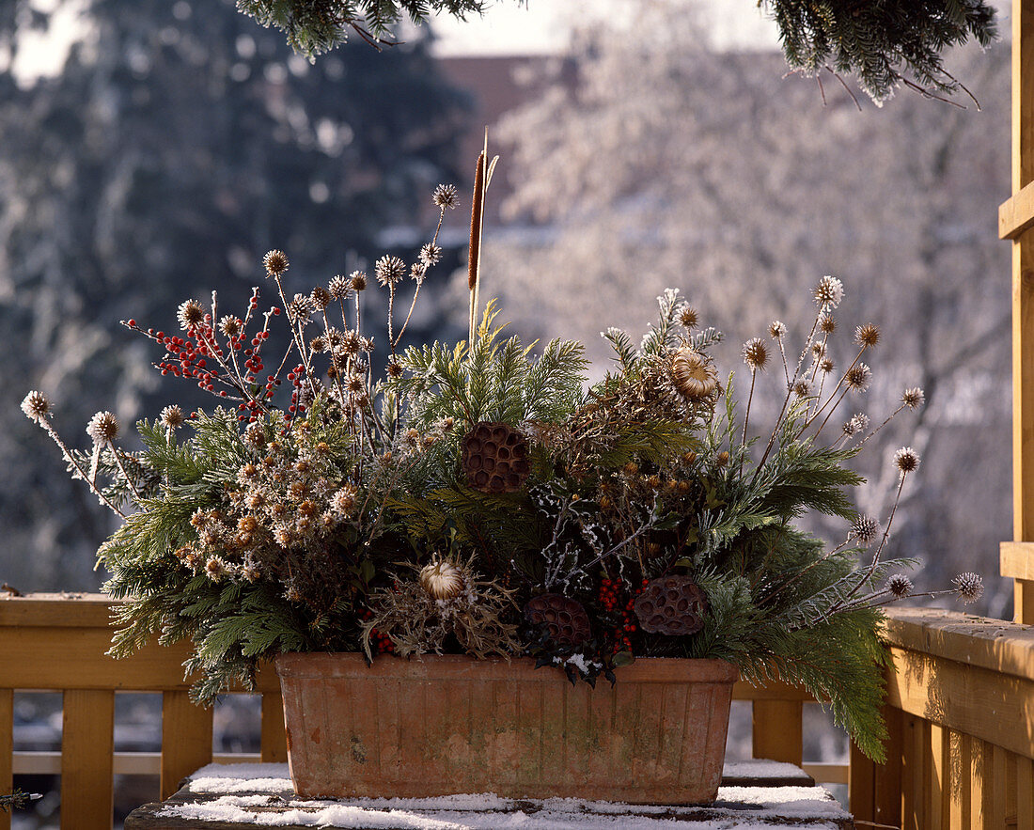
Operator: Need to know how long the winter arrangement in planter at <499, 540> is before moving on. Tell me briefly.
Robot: 1.03 meters or so.
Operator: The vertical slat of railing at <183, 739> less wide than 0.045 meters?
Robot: No.
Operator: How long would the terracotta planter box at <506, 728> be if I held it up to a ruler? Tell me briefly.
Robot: Estimated 0.49 meters.
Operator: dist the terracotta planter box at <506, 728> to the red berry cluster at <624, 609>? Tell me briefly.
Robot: It's about 0.19 meters.
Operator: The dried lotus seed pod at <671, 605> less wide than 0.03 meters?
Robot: No.
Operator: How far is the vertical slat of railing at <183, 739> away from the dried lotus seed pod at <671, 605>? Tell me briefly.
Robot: I get 0.77 meters.
